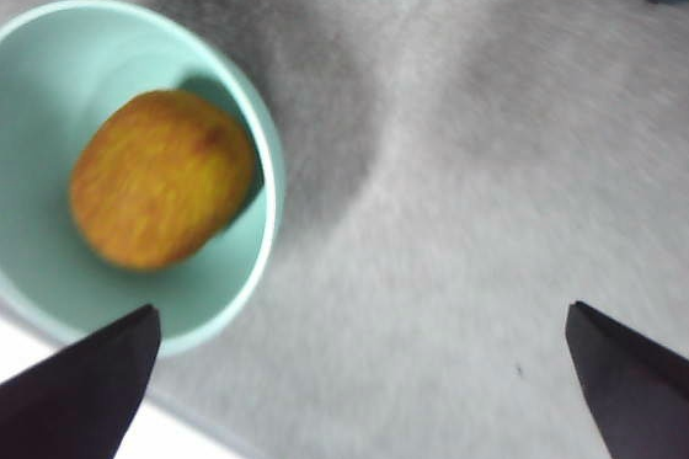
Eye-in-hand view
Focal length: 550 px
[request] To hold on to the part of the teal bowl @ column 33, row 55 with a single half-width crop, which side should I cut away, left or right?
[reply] Right
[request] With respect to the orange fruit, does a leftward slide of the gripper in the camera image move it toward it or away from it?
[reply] Toward it
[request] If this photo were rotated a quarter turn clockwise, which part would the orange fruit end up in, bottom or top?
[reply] Top
